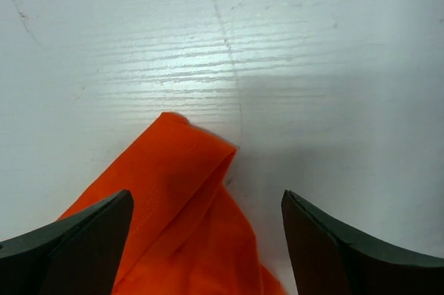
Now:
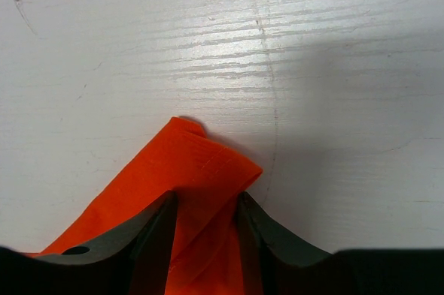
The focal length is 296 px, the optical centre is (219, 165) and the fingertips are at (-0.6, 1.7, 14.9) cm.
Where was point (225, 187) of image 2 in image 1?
[205, 164]
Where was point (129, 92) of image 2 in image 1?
[123, 93]
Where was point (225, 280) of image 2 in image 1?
[206, 245]
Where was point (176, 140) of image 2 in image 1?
[166, 130]
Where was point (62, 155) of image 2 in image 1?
[59, 149]
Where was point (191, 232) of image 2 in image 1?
[177, 205]
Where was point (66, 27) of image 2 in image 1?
[68, 40]
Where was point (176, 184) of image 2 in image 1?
[167, 165]
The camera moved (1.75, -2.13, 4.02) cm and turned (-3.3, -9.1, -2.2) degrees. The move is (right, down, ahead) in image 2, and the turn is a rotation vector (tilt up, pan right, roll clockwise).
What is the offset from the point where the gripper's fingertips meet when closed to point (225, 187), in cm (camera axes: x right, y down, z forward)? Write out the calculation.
Match in image 1: (205, 164)
Lens distortion: small
Without the rotation = (205, 164) rotated by (3.3, 9.1, 2.2) degrees = (253, 147)
Disparity in y = 147 - 187 = -40 px
Pixels from centre = 147 - 165 = -18 px
Depth = (focal length * move down - pixels from centre * move ahead) / disparity = (296 * (-2.13) - (-18) * 4.02) / (-40) = (-630.48 - (-72.36)) / (-40) = -558.12 / (-40) = 14.0 cm
Right of the camera = (x - centre x) * depth / focal length = (225 - 219) * 14.0 / 296 = 0.3 cm
Down from the camera = (y - centre y) * depth / focal length = (187 - 165) * 14.0 / 296 = 1.0 cm
From the fingertips = (right, down, depth) - fingertips = (0.3, 1.0, 14.0) - (-0.6, 1.7, 14.9) = (0.9, -0.7, -0.9) cm
If I closed now, would that point be between the fingertips? maybe
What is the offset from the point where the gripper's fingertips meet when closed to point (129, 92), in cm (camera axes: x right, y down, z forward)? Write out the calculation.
Match in image 1: (123, 93)
Lens distortion: small
Without the rotation = (123, 93) rotated by (3.3, 9.1, 2.2) degrees = (175, 75)
Disparity in x = 175 - 129 = 46 px
Pixels from centre = 175 - 219 = -44 px
Depth = (focal length * move right - pixels from centre * move ahead) / disparity = (296 * 1.75 - (-44) * 4.02) / 46 = (518 - (-176.88)) / 46 = 694.88 / 46 = 15.1 cm
Right of the camera = (x - centre x) * depth / focal length = (129 - 219) * 15.1 / 296 = -4.6 cm
Down from the camera = (y - centre y) * depth / focal length = (92 - 165) * 15.1 / 296 = -3.7 cm
From the fingertips = (right, down, depth) - fingertips = (-4.6, -3.7, 15.1) - (-0.6, 1.7, 14.9) = (-4.0, -5.4, 0.2) cm
If I closed now, would that point be between the fingertips? no
